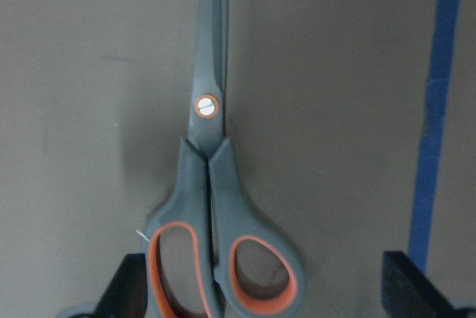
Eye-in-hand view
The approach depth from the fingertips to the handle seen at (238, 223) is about 0.025 m.
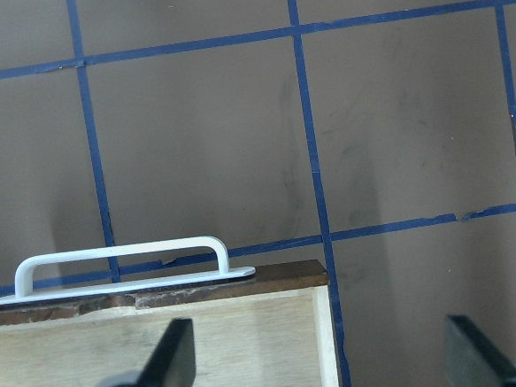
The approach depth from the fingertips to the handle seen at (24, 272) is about 0.158 m.
